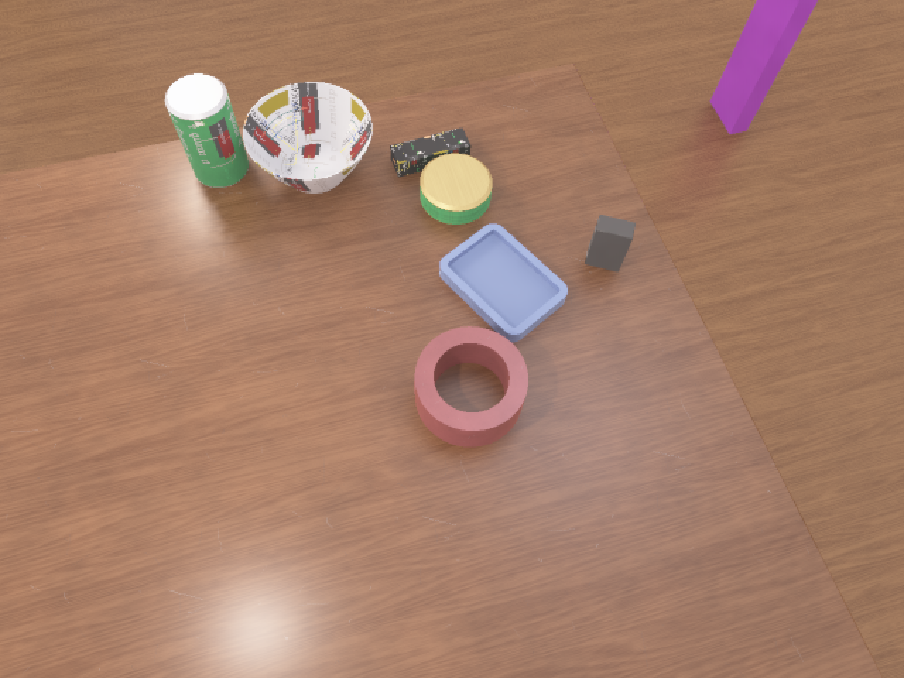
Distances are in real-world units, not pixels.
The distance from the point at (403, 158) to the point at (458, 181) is 7.7 cm.
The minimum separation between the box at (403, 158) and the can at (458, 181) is 0.8 cm.
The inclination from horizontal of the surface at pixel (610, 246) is 90°.
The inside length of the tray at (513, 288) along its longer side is 10.9 cm.
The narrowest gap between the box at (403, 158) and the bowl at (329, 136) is 3.6 cm.
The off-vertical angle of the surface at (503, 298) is 90°.
